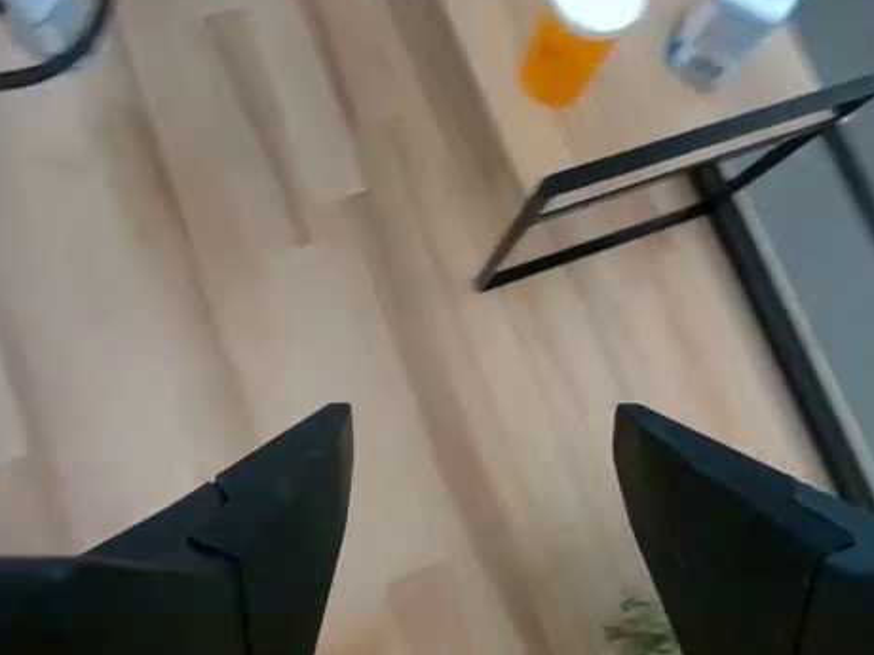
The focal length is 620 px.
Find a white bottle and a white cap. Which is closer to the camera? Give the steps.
White bottle: at (722, 31), depth ≈ 30.9 cm
White cap: at (608, 6), depth ≈ 27.2 cm
Comparison: 27.2 < 30.9
Closer: white cap
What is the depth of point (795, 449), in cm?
46.9
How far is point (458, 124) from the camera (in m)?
0.488
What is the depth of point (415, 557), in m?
0.419
